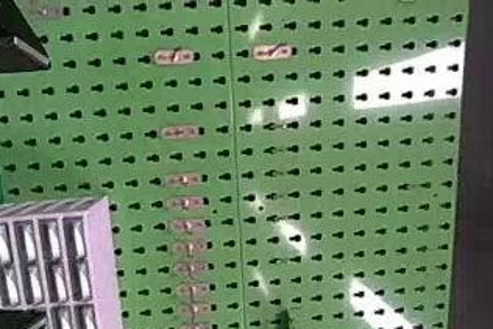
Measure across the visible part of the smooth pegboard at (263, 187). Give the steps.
True size ≈ 98.4 cm
Endpoints: (3, 187), (453, 187)
Apparent size = 453 - 3 = 450 px
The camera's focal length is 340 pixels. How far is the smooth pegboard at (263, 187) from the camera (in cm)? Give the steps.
Depth = focal length * true size / apparent size = 340 * 98.4 / 450 = 74.3 cm
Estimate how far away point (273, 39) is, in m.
0.677
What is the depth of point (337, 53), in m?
0.687
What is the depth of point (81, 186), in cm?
71.3
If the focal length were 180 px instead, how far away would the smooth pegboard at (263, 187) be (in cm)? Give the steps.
Depth = focal length * true size / apparent size = 180 * 98.4 / 450 = 39.4 cm
